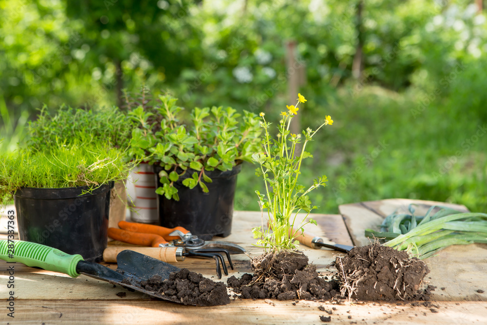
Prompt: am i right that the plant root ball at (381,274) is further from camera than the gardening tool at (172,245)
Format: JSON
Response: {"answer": false}

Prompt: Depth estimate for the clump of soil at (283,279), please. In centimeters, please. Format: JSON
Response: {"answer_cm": 69.6}

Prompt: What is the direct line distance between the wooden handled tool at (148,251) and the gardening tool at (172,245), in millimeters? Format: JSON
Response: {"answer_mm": 40}

